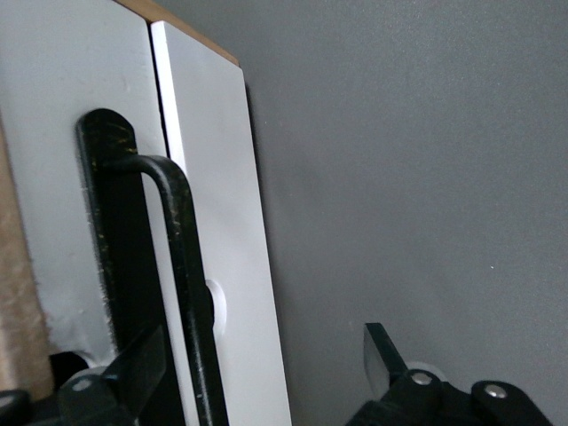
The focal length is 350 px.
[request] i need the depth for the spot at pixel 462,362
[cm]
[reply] 26.4 cm
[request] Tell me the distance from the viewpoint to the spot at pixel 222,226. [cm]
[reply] 21.9 cm
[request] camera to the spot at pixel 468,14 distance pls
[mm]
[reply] 231 mm
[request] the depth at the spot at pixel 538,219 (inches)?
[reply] 9.3 in
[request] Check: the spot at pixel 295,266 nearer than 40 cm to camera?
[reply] Yep
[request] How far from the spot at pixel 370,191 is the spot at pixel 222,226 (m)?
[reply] 0.119 m
